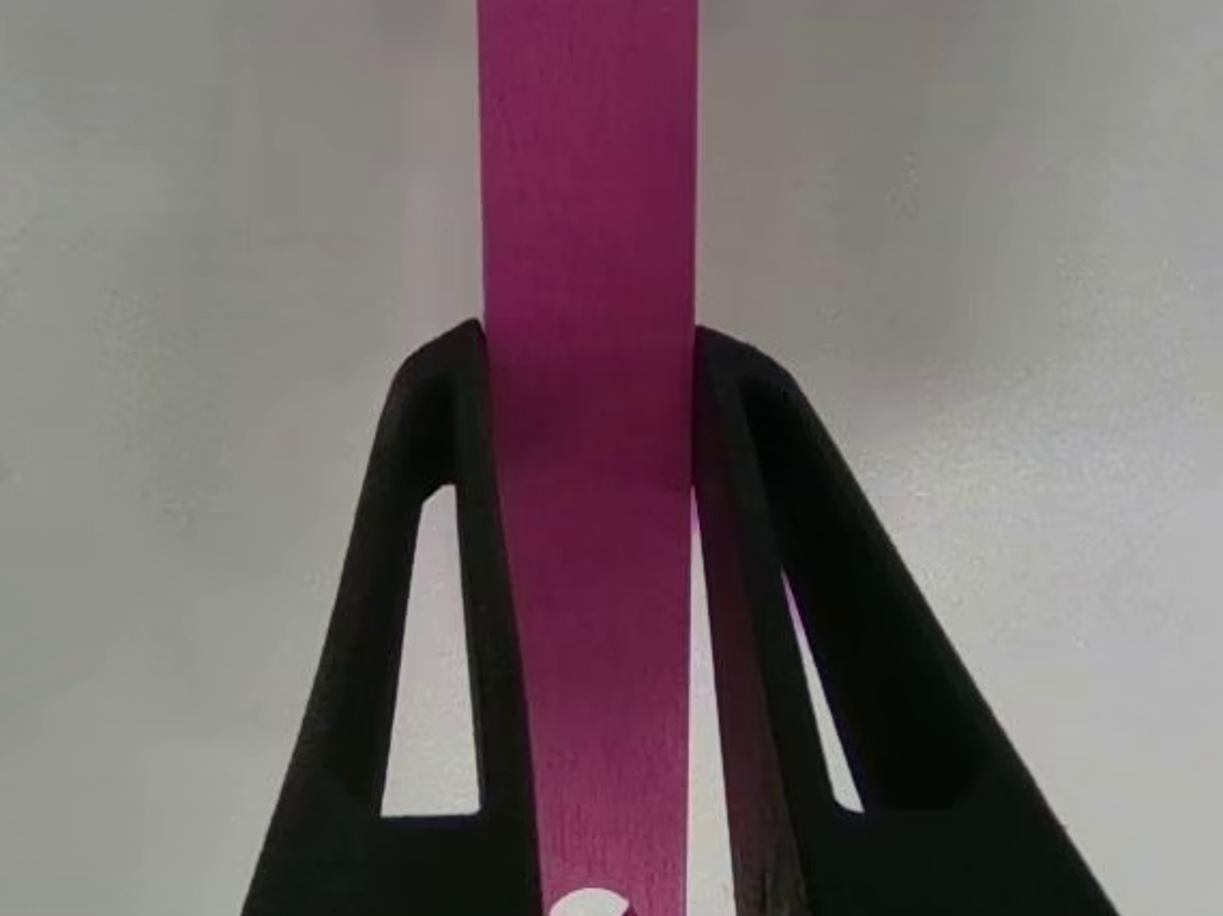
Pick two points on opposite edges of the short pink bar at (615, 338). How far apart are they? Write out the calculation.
Physical span ≈ 1.8 cm
Endpoints: (483, 338), (696, 338)
Span in the image = 696 - 483 = 213 px
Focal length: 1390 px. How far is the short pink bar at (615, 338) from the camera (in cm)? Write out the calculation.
Distance from the camera = focal length × physical span / span in the image = 1390 × 1.8 / 213 = 11.7 cm
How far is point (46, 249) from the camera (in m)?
0.146
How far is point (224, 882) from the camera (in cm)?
18.1
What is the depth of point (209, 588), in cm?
16.3
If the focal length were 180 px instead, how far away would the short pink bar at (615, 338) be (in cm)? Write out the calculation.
Distance from the camera = focal length × physical span / span in the image = 180 × 1.8 / 213 = 1.5 cm
